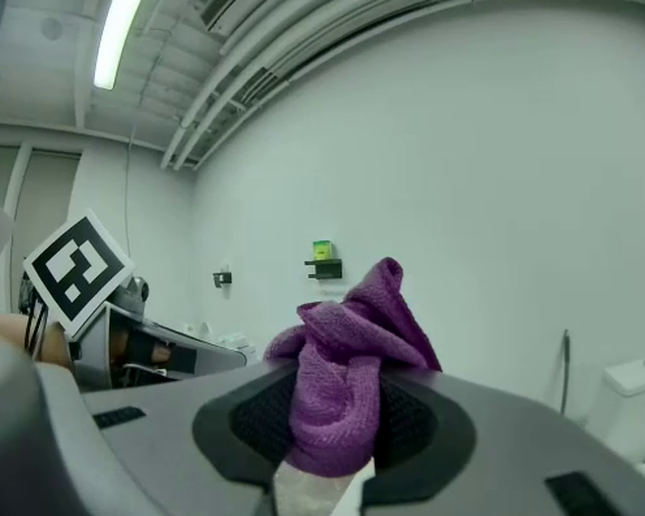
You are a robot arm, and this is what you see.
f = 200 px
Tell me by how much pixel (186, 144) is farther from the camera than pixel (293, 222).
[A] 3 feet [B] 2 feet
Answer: B
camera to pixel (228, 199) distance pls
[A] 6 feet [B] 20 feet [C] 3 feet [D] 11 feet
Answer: A
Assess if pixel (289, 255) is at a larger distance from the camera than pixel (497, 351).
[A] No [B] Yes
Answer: B
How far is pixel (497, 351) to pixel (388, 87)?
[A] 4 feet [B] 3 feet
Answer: A
